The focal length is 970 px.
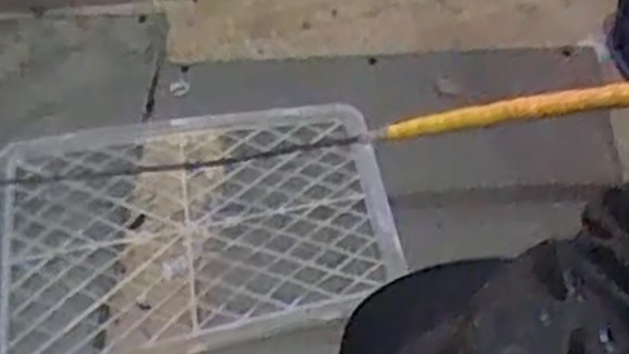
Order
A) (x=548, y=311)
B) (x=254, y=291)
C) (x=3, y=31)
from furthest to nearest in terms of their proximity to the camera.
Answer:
(x=3, y=31), (x=254, y=291), (x=548, y=311)

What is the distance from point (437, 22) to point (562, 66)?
0.542 feet

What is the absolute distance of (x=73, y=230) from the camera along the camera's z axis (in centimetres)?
102.5

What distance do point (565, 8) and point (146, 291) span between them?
2.111ft

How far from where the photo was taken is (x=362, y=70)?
1165mm

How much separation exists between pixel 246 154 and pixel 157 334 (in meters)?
0.229

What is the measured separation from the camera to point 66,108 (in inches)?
46.28

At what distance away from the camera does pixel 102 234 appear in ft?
3.362

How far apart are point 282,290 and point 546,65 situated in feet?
1.562

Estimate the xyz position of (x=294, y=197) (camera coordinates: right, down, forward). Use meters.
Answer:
(-0.021, 0.022, 1.023)

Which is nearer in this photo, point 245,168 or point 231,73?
point 245,168

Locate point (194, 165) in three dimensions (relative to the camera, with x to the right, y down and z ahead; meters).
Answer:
(-0.129, -0.012, 1.042)

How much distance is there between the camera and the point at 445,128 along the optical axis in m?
0.932

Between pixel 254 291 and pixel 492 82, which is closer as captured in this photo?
pixel 254 291

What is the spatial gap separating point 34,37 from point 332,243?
0.503m

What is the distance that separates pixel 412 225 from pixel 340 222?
7.6 centimetres

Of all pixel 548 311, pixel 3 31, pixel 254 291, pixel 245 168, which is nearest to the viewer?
pixel 548 311

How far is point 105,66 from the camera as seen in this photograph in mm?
1219

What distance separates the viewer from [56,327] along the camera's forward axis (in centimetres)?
95.4

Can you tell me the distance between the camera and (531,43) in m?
1.205

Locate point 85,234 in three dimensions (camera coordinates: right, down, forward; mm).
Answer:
(-241, 61, 1024)

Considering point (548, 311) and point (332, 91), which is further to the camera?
point (332, 91)

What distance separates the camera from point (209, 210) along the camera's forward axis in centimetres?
102.3
